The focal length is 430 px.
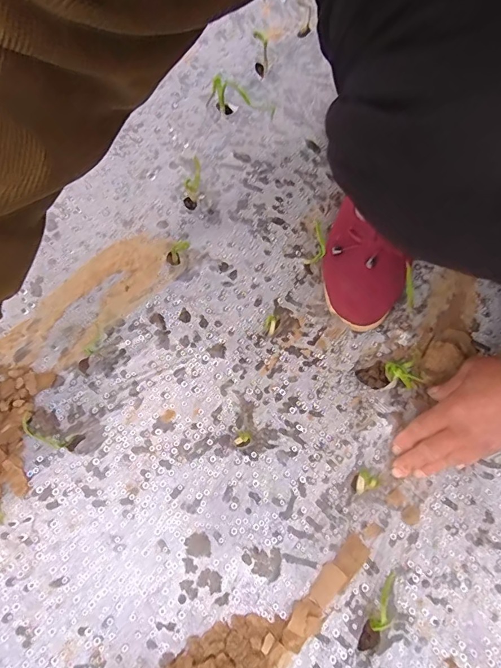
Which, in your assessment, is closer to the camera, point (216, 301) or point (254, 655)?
point (254, 655)

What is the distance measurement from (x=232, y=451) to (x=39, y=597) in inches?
7.56

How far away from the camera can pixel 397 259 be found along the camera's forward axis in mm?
448

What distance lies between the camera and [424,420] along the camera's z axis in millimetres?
385

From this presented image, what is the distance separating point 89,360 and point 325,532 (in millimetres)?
270

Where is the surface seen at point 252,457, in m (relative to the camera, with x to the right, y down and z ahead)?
(0.002, 0.114, 0.395)

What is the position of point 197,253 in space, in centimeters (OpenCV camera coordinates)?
(-5.7, -8.6, 45.6)

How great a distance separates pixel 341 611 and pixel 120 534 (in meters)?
0.198

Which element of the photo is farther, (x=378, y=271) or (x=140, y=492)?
(x=378, y=271)

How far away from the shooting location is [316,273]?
48.0cm

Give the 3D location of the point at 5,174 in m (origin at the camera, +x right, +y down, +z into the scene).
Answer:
(-0.145, -0.095, 0.255)

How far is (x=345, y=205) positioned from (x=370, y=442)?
0.257 meters

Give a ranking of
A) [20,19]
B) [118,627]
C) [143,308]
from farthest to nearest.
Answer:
[143,308], [118,627], [20,19]

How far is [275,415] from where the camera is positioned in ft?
1.357

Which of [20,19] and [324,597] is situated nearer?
[20,19]

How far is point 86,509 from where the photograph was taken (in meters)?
0.368

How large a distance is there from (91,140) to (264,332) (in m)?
0.233

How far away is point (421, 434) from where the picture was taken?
0.388 meters

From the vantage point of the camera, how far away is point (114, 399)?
40.2cm

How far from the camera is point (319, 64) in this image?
53.9cm

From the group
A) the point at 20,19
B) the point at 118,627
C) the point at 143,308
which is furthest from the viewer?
the point at 143,308

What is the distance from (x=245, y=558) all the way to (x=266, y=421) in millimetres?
118

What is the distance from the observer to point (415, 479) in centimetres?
41.3
